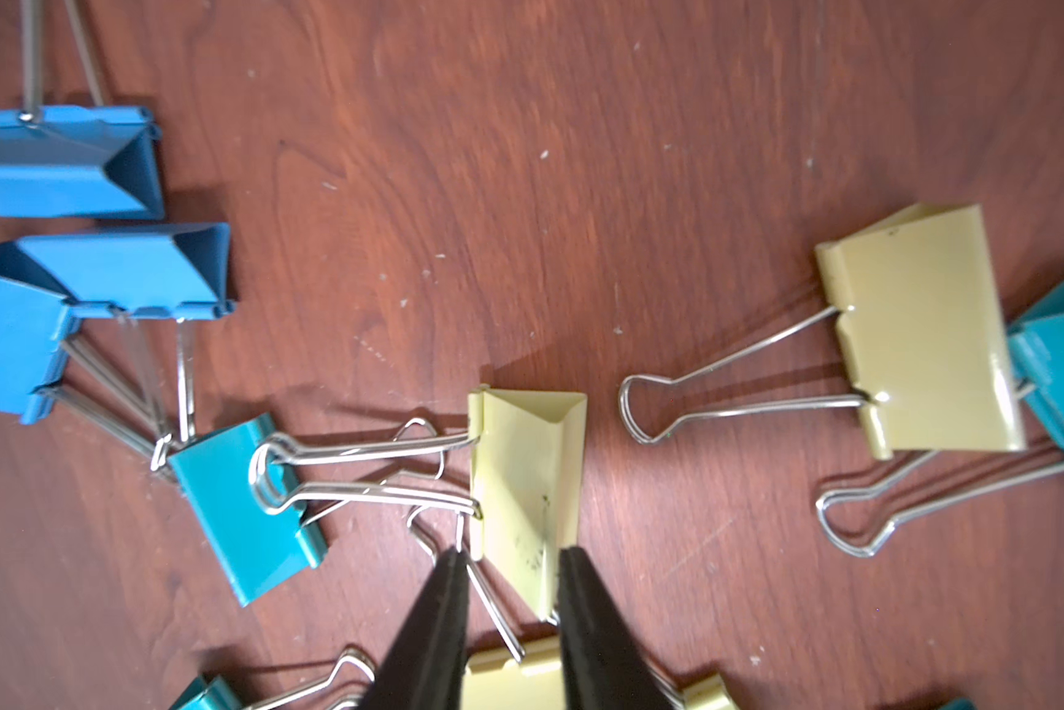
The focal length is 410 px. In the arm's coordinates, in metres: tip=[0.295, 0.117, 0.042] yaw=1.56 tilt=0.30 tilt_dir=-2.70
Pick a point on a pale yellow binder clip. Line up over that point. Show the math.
Pale yellow binder clip: at (521, 436)
Where the gripper would land: (527, 535)
Gap right in the image ≈ -0.002 m
Gap up in the image ≈ 0.023 m
Image right, in the arm's axes = (cos(yaw), sin(yaw)) = (cos(1.56), sin(1.56)) = (0.011, 1.000)
Image up, in the arm's axes = (-sin(yaw), cos(yaw)) = (-1.000, 0.011)
Move = gap right × image right + gap up × image up = -0.002 × (0.011, 1.000) + 0.023 × (-1.000, 0.011) = (-0.023, -0.002) m
Target = tip + move = (0.295, 0.117) + (-0.023, -0.002) = (0.272, 0.115) m
Distance to move = √((-0.023)² + (-0.002)²) = 0.023 m
Lined up to begin with (within 0.02 m)? 0.023 ≥ 0.02, so no
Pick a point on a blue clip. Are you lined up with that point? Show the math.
Blue clip: at (67, 166)
Where the gripper would land: (527, 535)
Gap right in the image ≈ -0.123 m
Gap up in the image ≈ 0.088 m
Image right, in the arm's axes = (cos(yaw), sin(yaw)) = (cos(1.56), sin(1.56)) = (0.011, 1.000)
Image up, in the arm's axes = (-sin(yaw), cos(yaw)) = (-1.000, 0.011)
Move = gap right × image right + gap up × image up = -0.123 × (0.011, 1.000) + 0.088 × (-1.000, 0.011) = (-0.089, -0.122) m
Target = tip + move = (0.295, 0.117) + (-0.089, -0.122) = (0.206, -0.005) m
Distance to move = √((-0.089)² + (-0.122)²) = 0.151 m
Lined up (within 0.02 m)? 0.151 ≥ 0.02, so no
